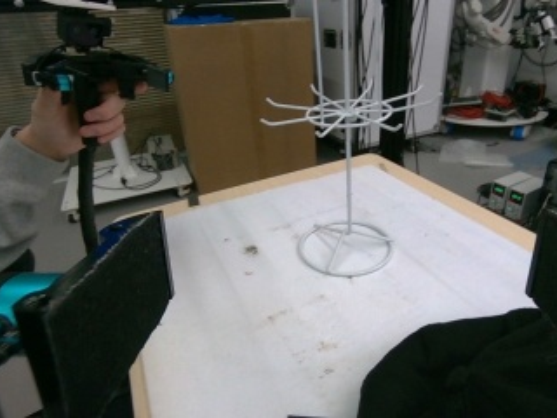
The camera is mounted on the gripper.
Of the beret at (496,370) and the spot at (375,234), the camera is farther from the spot at (375,234).
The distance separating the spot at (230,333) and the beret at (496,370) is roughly 10.6 inches.
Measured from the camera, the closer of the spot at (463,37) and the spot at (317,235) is the spot at (317,235).
